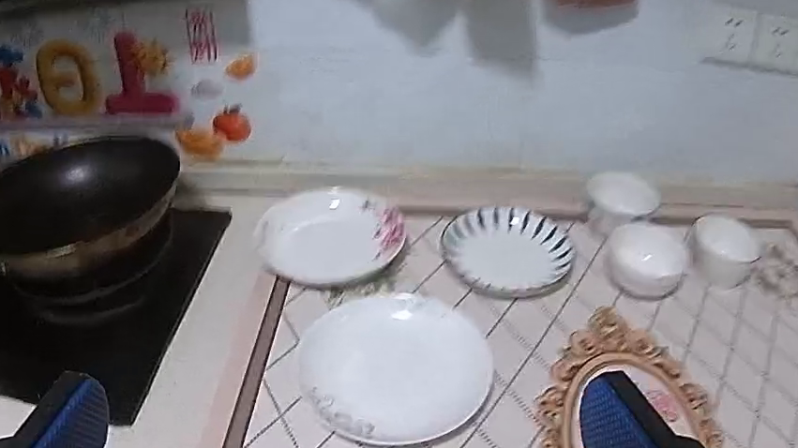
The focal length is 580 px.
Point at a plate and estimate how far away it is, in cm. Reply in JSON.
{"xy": [387, 367], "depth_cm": 58.7}
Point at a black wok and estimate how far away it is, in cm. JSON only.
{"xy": [59, 219], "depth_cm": 75.7}
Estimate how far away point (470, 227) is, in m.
0.810
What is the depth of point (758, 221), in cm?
77.3
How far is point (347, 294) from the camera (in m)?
0.708
